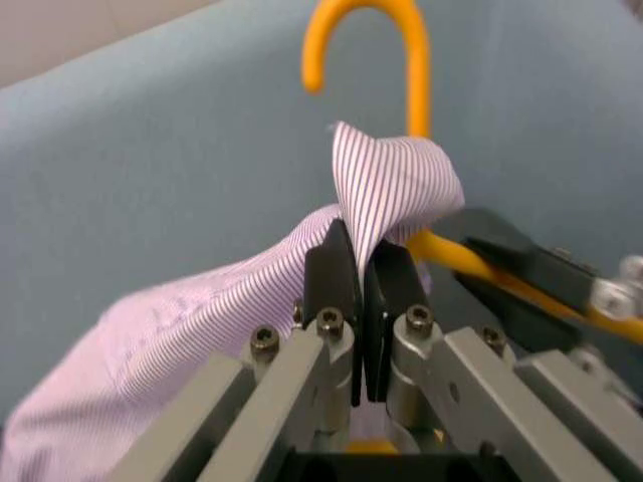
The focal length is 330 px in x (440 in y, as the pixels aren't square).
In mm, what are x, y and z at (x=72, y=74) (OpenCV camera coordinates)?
(-334, -172, 439)

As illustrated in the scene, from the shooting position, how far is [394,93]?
21.07 inches

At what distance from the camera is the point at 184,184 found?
1.646 feet

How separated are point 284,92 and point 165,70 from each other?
164mm

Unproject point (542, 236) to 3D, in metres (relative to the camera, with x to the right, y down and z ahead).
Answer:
(0.389, -0.009, 0.563)

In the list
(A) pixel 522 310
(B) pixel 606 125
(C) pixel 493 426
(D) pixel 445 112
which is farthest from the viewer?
(D) pixel 445 112

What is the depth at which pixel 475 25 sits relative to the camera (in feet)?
1.704

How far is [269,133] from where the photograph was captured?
506 mm

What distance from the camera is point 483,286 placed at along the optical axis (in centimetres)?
17.4

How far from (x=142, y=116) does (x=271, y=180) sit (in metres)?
0.198

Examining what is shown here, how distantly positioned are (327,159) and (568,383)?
19.76 inches

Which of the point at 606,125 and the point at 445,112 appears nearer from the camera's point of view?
the point at 606,125

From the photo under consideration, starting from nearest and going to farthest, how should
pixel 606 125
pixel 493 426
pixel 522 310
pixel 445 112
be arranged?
pixel 493 426 → pixel 522 310 → pixel 606 125 → pixel 445 112

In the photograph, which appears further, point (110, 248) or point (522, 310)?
point (110, 248)

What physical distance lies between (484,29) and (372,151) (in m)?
0.529

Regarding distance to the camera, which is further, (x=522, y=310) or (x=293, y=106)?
(x=293, y=106)

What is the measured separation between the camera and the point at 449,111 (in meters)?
0.583

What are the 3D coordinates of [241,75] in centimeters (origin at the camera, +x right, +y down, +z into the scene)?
(-10.8, -17.6, 45.6)

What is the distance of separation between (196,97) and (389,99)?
0.300 m

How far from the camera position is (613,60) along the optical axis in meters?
0.402

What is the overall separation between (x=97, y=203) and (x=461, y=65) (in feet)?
1.964

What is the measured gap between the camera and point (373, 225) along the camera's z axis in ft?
0.387

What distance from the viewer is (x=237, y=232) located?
57.1cm
